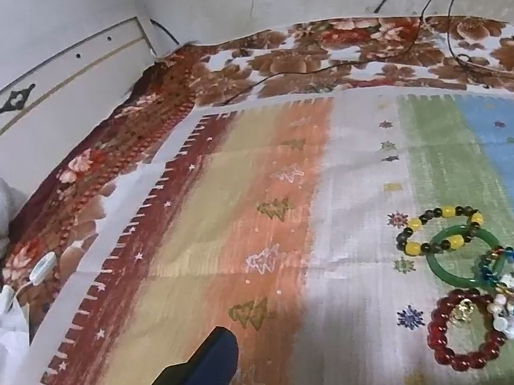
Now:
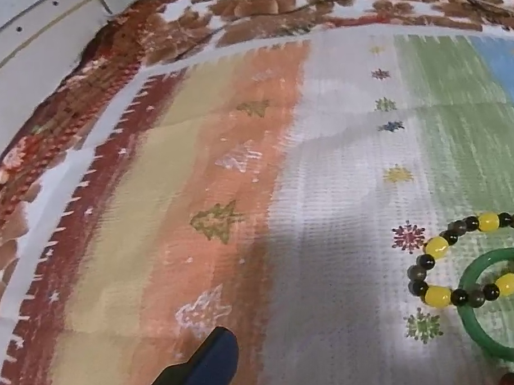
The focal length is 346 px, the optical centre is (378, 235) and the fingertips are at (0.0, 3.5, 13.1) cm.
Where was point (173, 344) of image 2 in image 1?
[243, 276]
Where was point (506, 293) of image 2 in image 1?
[455, 246]
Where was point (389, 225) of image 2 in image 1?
[385, 213]
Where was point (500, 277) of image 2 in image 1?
[451, 237]
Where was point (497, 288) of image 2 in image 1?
[449, 242]
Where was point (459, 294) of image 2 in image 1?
[425, 245]
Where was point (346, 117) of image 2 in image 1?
[360, 153]
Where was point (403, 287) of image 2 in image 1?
[393, 246]
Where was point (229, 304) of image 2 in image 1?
[284, 252]
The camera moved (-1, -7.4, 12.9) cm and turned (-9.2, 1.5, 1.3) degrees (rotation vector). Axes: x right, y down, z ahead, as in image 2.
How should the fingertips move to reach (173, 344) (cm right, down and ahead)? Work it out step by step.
Match in image 1: (243, 276)
Lens distortion: too large to triangulate
Estimated depth ~ 17.4 cm
Right of the camera ~ -12.3 cm
Down from the camera ~ 6.6 cm
Offset = (right, down, depth) - fingertips = (-12.3, 6.6, 17.4) - (0.0, 3.5, 13.1) = (-12.3, 3.1, 4.3) cm
Between the fingers? no
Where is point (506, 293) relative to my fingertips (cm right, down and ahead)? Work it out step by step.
Match in image 1: (455, 246)
Lens distortion: small
Without the rotation = (455, 246) rotated by (9.2, -1.5, -1.3) degrees = (446, 189)
Disparity in y = 189 - 293 = -104 px
Pixels from centre = 189 - 235 = -46 px
Depth = (focal length * move down - pixels from centre * move ahead) / disparity = (346 * (-7.4) - (-46) * 12.9) / (-104) = (-2560.4 - (-593.4)) / (-104) = -1967 / (-104) = 18.9 cm
Right of the camera ~ 7.4 cm
Down from the camera ~ 3.4 cm
Offset = (right, down, depth) - fingertips = (7.4, 3.4, 18.9) - (0.0, 3.5, 13.1) = (7.4, -0.1, 5.8) cm
Between the fingers? no
